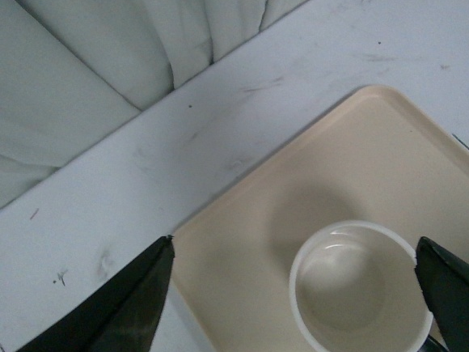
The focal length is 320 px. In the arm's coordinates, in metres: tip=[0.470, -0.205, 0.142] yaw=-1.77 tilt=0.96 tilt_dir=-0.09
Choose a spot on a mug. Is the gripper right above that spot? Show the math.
Mug: at (360, 291)
Going straight down, the gripper lands at: (296, 276)
Gap right in the image ≈ 0.053 m
Gap up in the image ≈ -0.006 m
Image right, in the arm's axes = (cos(yaw), sin(yaw)) = (cos(-1.77), sin(-1.77)) = (-0.198, -0.980)
Image up, in the arm's axes = (-sin(yaw), cos(yaw)) = (0.980, -0.198)
Move = gap right · image right + gap up · image up = 0.053 · (-0.198, -0.980) + (-0.006) · (0.980, -0.198) = (-0.016, -0.051) m
Goal = tip + move = (0.470, -0.205) + (-0.016, -0.051) = (0.454, -0.256) m
Distance to move = √((-0.016)² + (-0.051)²) = 0.053 m
Lined up (within 0.02 m)? 0.053 ≥ 0.02, so no
